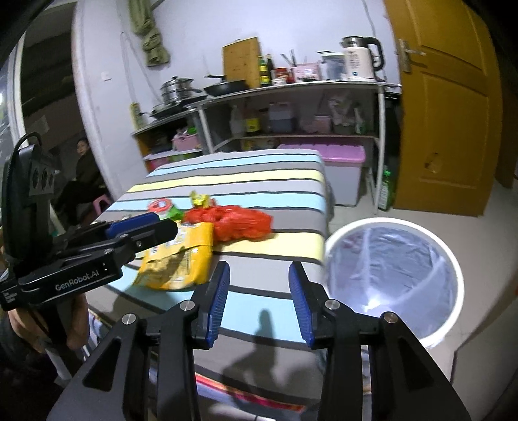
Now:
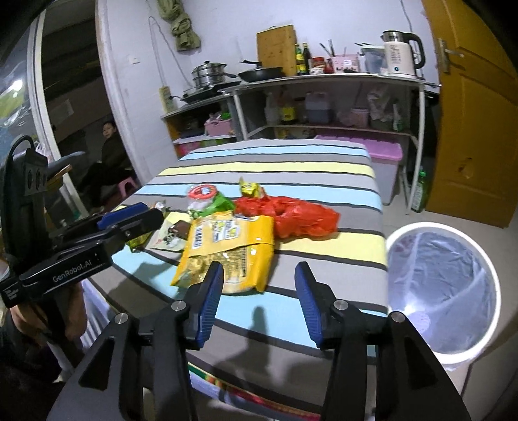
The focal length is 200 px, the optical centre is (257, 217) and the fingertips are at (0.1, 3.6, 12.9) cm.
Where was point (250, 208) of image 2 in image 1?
[194, 216]
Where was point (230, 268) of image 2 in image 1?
[178, 269]
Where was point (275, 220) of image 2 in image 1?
[214, 225]
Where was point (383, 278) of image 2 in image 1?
[318, 271]
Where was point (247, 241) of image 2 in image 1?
[190, 245]
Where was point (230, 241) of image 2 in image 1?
[178, 245]
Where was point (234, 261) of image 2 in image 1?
[181, 262]
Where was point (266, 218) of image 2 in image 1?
[206, 224]
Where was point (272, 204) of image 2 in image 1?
[212, 212]
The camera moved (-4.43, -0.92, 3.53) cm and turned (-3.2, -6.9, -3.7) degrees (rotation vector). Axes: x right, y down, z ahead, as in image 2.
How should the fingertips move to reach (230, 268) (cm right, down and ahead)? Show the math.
Same point in image 1: (178, 269)
Lens distortion: too large to triangulate
Depth ≈ 20.7 cm
Right of the camera ≈ -2.9 cm
Down from the camera ≈ 5.5 cm
Offset = (right, down, depth) − fingertips = (-2.9, 5.5, 20.7) − (0.1, 3.6, 12.9) = (-3.0, 1.9, 7.8) cm
Between the fingers? no
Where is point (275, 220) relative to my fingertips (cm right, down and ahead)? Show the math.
Same point in image 1: (214, 225)
Lens distortion: small
Without the rotation = (214, 225) rotated by (3.2, 6.9, 3.7) degrees = (239, 212)
Parallax in x = 239 − 275 = -36 px
Pixels from centre = 239 − 257 = -18 px
Depth = (focal length × move right − pixels from centre × move ahead) / parallax = (200 × (-4.43) − (-18) × 3.53) / (-36) = (-886 − (-63.54)) / (-36) = -822.46 / (-36) = 22.8 cm
Right of the camera = (x − centre x) × depth / focal length = (275 − 257) × 22.8 / 200 = 2.1 cm
Down from the camera = (y − centre y) × depth / focal length = (220 − 217) × 22.8 / 200 = 0.3 cm
Offset = (right, down, depth) − fingertips = (2.1, 0.3, 22.8) − (0.1, 3.6, 12.9) = (2.0, -3.3, 9.9) cm
Between the fingers? no
